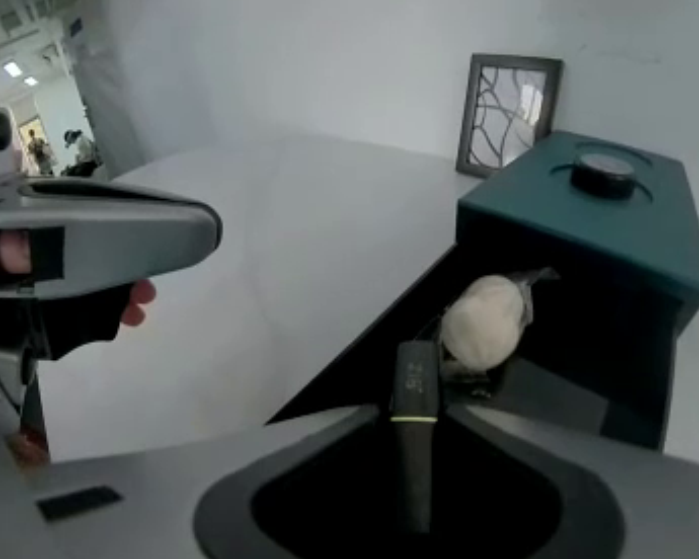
sensor-to-slim dark makeup stick at (414, 379) distance	11.4 centimetres
the point at (430, 110) camera depth	37.7 centimetres
camera range to the point at (418, 371)	11.5 centimetres
the point at (134, 270) camera range	10.8 centimetres
the point at (152, 244) vs the point at (343, 221) nearer	The point at (152, 244)
the point at (236, 27) depth value	60.6 centimetres
the point at (134, 270)–the slim dark makeup stick at (414, 379) distance	11.4 centimetres
direct distance the point at (343, 221)–the point at (430, 110)	22.2 centimetres
